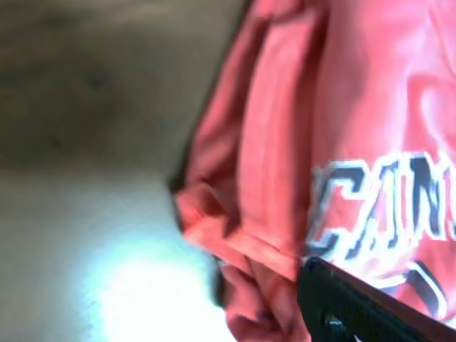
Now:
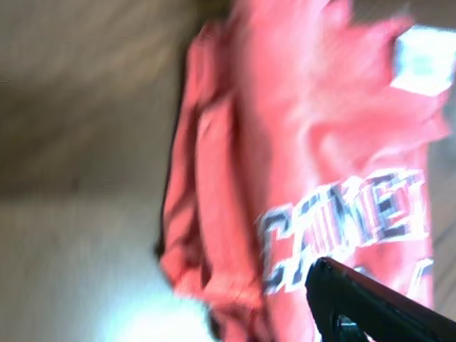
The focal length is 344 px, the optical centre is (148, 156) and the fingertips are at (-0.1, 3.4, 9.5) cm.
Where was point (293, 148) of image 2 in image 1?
[390, 91]
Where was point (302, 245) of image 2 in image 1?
[370, 215]
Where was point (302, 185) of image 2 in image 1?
[388, 142]
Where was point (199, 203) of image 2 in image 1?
[243, 136]
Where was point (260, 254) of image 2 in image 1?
[309, 213]
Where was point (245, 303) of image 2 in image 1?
[275, 268]
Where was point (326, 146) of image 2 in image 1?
[424, 105]
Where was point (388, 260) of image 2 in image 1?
out of view
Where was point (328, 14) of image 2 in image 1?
out of view
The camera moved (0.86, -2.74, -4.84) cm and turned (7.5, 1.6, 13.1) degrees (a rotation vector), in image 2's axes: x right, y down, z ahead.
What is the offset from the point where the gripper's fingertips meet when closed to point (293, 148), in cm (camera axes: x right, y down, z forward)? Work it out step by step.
In image 1: (390, 91)
Lens distortion: small
Corrected for the turn = (390, 91) rotated by (-7.5, -1.6, -13.1) degrees = (355, 88)
Parallax in x = 355 - 293 = 62 px
Pixels from centre = 355 - 148 = 207 px
Depth = (focal length * move right - pixels from centre * move ahead) / parallax = (344 * 0.86 - 207 * (-4.84)) / 62 = (295.84 - (-1001.88)) / 62 = 1297.72 / 62 = 20.9 cm
Right of the camera = (x - centre x) * depth / focal length = (293 - 148) * 20.9 / 344 = 8.8 cm
Down from the camera = (y - centre y) * depth / focal length = (148 - 156) * 20.9 / 344 = -0.5 cm
From the fingertips = (right, down, depth) - fingertips = (8.8, -0.5, 20.9) - (-0.1, 3.4, 9.5) = (8.9, -3.9, 11.4) cm
Between the fingers? no
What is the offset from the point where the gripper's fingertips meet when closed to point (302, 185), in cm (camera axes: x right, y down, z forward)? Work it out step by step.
In image 1: (388, 142)
Lens distortion: small
Corrected for the turn = (388, 142) rotated by (-7.5, -1.6, -13.1) degrees = (368, 135)
Parallax in x = 368 - 302 = 66 px
Pixels from centre = 368 - 148 = 220 px
Depth = (focal length * move right - pixels from centre * move ahead) / parallax = (344 * 0.86 - 220 * (-4.84)) / 66 = (295.84 - (-1064.8)) / 66 = 1360.64 / 66 = 20.6 cm
Right of the camera = (x - centre x) * depth / focal length = (302 - 148) * 20.6 / 344 = 9.2 cm
Down from the camera = (y - centre y) * depth / focal length = (185 - 156) * 20.6 / 344 = 1.7 cm
From the fingertips = (right, down, depth) - fingertips = (9.2, 1.7, 20.6) - (-0.1, 3.4, 9.5) = (9.3, -1.7, 11.1) cm
Between the fingers? no
